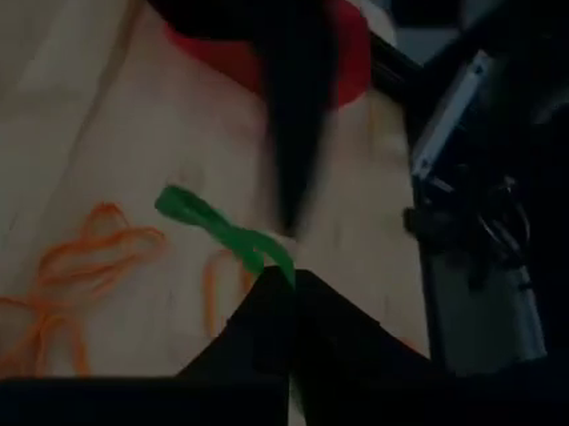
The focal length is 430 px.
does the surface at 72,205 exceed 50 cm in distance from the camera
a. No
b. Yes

a

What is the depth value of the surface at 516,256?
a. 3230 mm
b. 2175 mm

b

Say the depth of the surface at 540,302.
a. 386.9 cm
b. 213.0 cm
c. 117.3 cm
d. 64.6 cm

b

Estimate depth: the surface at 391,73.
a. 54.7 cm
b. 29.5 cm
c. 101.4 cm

a

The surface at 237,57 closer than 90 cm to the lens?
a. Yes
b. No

a

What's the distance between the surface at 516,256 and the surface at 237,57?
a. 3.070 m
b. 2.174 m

b

